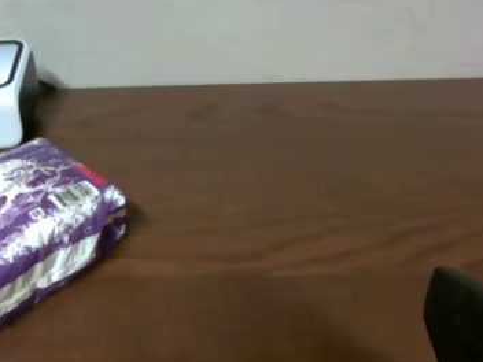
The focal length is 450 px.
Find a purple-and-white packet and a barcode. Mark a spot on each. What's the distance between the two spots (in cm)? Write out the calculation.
Purple-and-white packet: at (14, 221), depth ≈ 28.1 cm
Barcode: at (78, 191), depth ≈ 31.1 cm
Offset across the image ≈ 3.7 cm
Depth offset = 31.1 − 28.1 = 3.0 cm
Distance = √(offset across the image² + depth offset²) = √(3.7² + 3.0²) = 4.8 cm
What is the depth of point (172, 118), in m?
0.527
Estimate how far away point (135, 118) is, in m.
0.530
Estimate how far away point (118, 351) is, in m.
0.267
